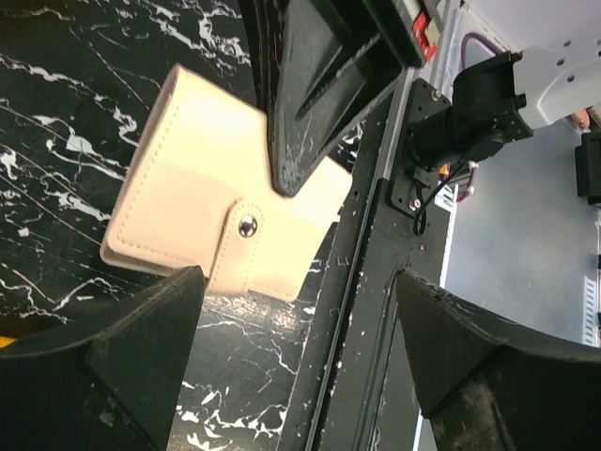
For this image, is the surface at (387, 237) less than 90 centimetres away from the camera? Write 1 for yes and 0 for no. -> 1
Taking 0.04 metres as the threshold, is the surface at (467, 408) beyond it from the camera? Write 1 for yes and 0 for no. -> 1
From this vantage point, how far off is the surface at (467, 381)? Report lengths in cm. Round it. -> Estimated at 8 centimetres.
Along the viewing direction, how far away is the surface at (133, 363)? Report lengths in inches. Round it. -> About 4 inches from the camera.
